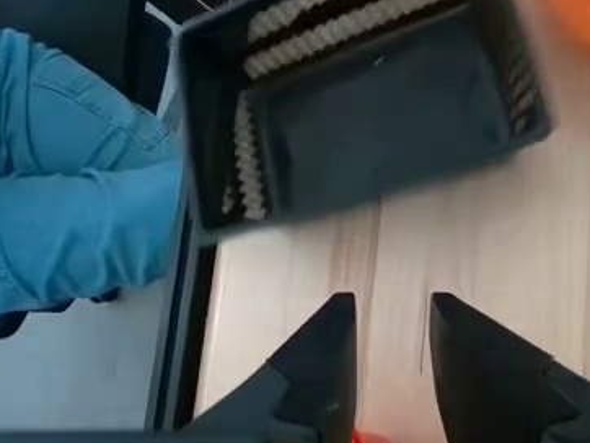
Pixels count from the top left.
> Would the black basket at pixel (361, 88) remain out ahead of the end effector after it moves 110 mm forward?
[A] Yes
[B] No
[A]
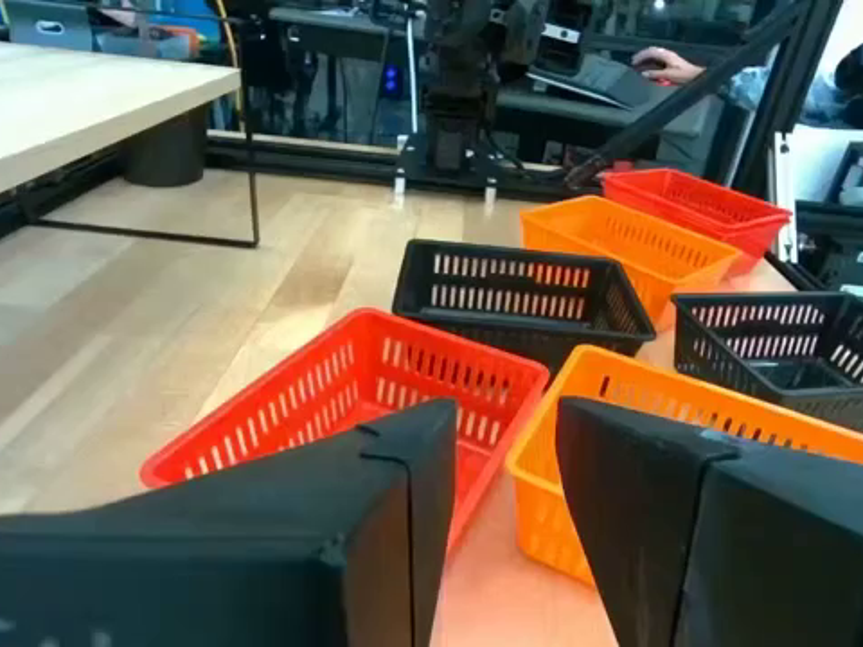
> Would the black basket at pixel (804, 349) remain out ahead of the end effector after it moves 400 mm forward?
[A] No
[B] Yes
[A]
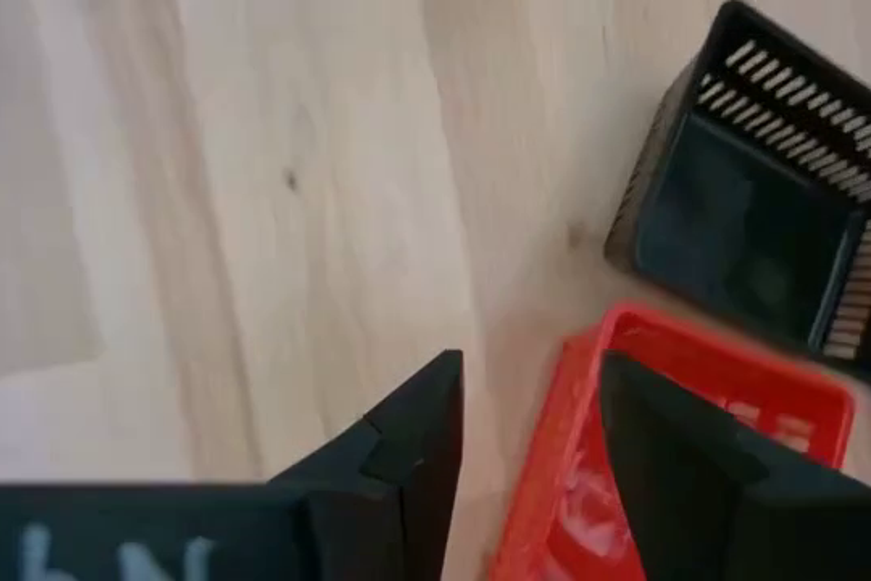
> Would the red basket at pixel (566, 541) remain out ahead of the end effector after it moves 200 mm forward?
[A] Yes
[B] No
[B]
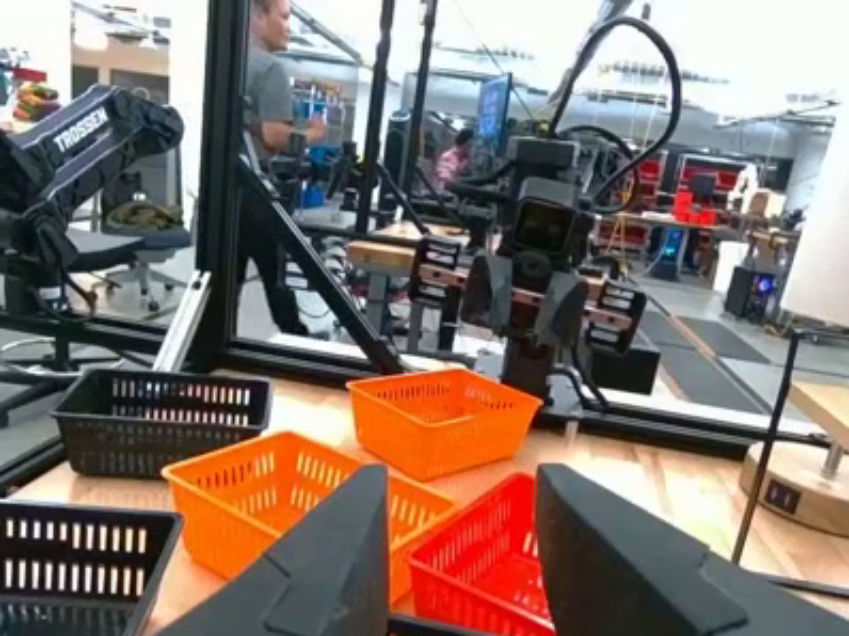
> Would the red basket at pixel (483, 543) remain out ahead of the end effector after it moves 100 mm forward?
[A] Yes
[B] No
[A]
